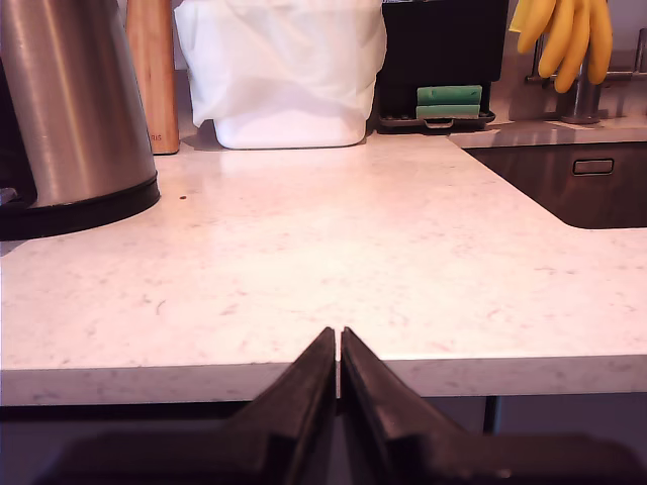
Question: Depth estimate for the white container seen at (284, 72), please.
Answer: 553 millimetres

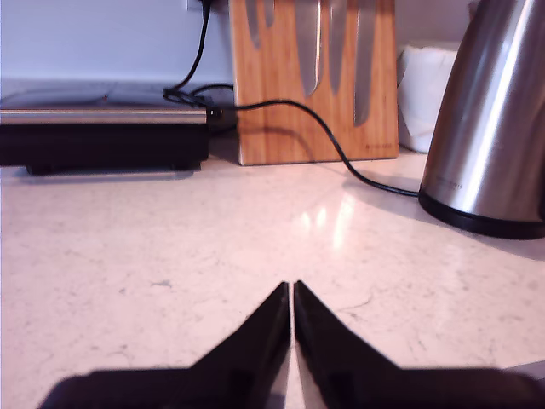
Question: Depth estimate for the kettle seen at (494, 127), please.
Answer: 378 millimetres

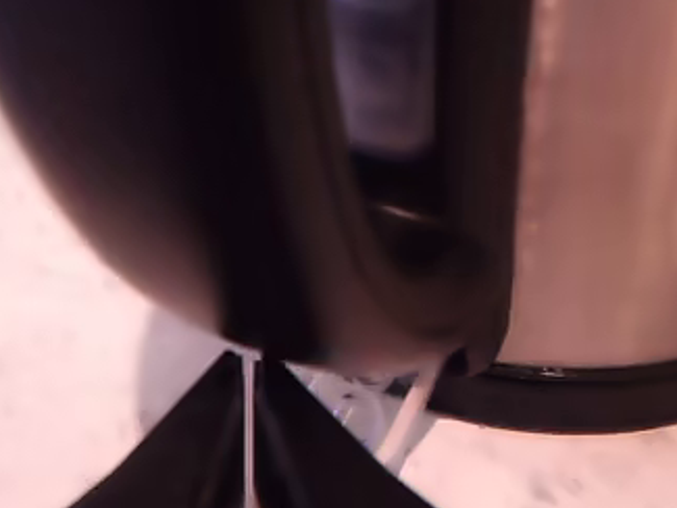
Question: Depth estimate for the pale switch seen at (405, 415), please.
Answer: 215 millimetres

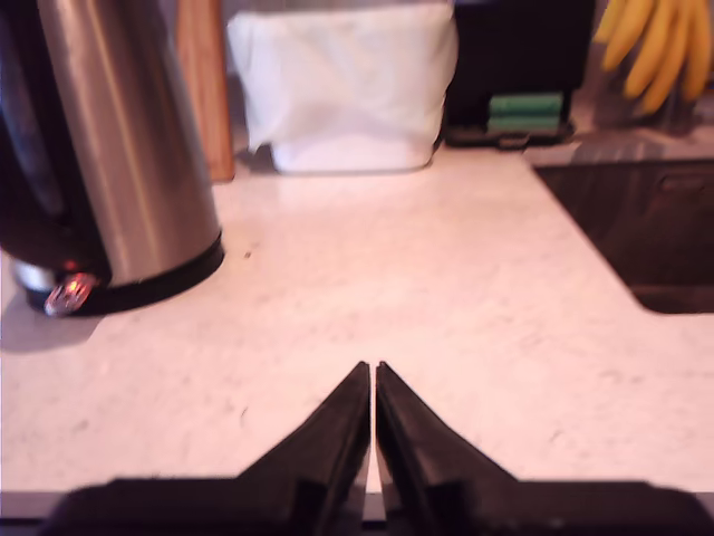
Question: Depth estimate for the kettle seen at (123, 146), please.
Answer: 319 millimetres

